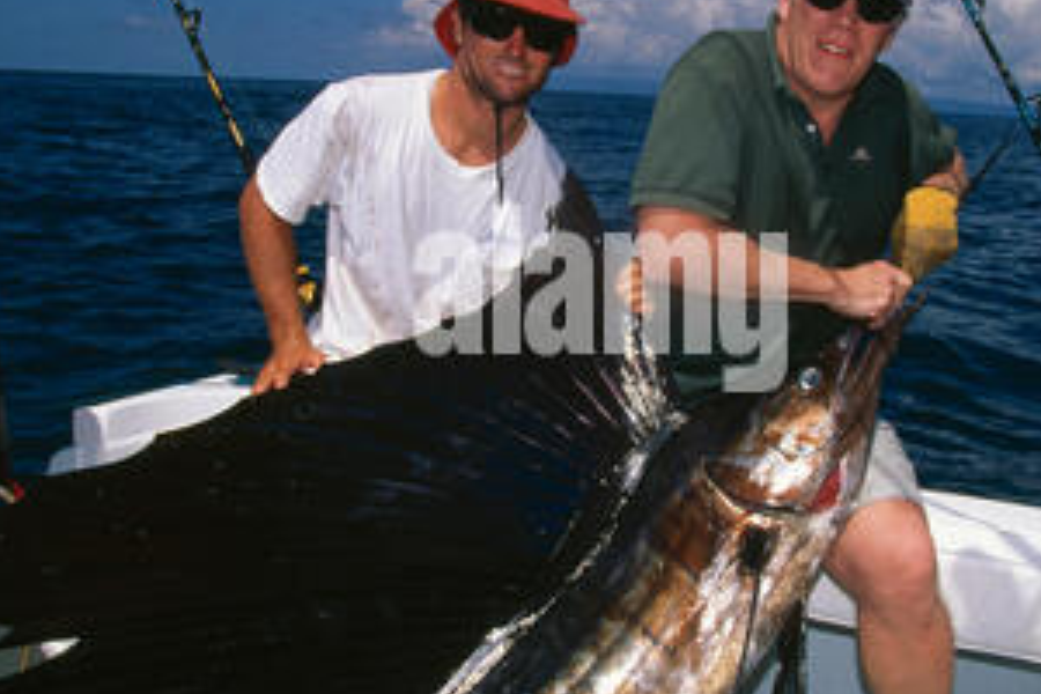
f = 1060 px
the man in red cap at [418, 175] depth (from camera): 1.77 meters
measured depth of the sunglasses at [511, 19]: 1.74 meters
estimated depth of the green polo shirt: 1.51 meters
